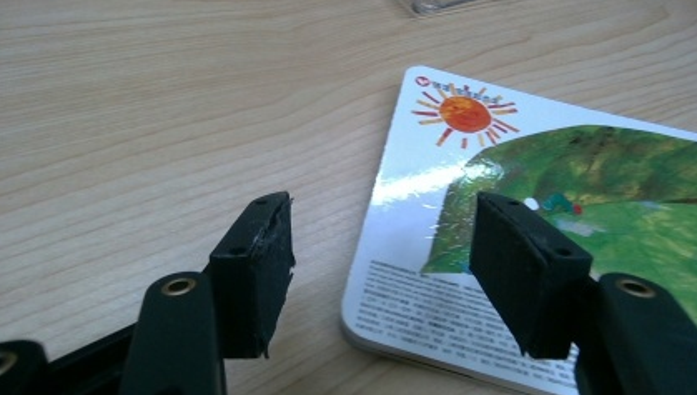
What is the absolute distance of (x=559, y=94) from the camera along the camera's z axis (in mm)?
195

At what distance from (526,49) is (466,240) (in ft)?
0.502

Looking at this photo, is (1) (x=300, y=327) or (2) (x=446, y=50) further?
(2) (x=446, y=50)

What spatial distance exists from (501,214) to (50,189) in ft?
0.499

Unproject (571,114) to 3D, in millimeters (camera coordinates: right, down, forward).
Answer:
(102, -38, 164)

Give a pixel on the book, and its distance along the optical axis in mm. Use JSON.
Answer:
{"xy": [622, 235], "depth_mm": 140}

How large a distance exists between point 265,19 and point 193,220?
13.1 centimetres

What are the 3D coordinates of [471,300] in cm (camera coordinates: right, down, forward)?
(4.0, 3.3, 11.6)

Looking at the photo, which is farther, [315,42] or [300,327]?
[315,42]

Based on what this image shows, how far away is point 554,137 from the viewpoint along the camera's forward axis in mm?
155

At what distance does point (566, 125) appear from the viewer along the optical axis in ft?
0.523

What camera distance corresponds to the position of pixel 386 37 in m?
0.205

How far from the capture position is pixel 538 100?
0.167 meters

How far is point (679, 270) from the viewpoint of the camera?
133 millimetres

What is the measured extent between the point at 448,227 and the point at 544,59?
146 mm

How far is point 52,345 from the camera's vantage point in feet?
0.340

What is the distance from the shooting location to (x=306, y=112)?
0.166 m

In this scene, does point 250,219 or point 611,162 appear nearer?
point 250,219
